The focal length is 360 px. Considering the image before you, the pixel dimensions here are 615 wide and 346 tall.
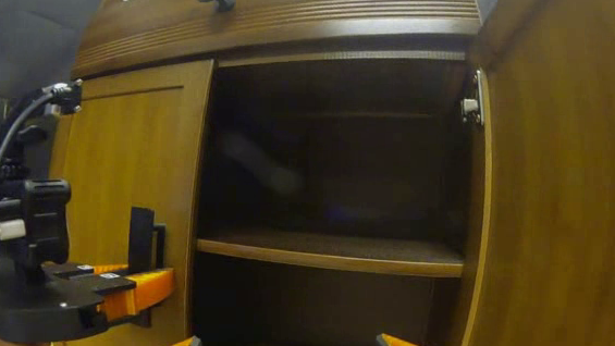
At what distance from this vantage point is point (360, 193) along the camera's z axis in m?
0.630

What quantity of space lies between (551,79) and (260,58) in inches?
11.28

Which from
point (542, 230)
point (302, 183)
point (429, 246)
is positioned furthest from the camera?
point (302, 183)

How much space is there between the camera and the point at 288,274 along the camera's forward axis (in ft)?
2.216

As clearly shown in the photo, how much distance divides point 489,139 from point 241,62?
0.876 feet

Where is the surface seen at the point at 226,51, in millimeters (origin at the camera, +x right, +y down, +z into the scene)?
(-88, -155, 362)

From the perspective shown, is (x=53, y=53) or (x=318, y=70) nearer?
(x=318, y=70)

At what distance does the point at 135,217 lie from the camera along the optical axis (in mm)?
324

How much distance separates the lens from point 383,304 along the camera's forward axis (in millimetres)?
618

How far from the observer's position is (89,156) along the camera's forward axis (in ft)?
1.308

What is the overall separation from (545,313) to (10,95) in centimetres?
142.9

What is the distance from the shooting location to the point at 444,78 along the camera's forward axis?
372mm

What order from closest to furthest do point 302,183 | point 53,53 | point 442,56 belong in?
point 442,56 → point 302,183 → point 53,53

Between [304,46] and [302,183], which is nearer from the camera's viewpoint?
[304,46]

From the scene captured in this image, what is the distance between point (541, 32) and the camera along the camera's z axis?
0.510 ft

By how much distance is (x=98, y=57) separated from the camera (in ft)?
1.382

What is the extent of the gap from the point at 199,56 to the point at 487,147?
0.321m

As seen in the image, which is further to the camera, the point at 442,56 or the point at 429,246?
the point at 429,246

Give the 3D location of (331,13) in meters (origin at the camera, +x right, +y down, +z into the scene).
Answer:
(0.027, -0.189, 0.331)

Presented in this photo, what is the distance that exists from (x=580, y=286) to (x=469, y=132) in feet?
0.723

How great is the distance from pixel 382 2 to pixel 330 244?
31.0 centimetres

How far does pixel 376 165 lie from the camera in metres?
0.626

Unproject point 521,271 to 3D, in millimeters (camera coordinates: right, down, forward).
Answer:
(133, 67, 178)
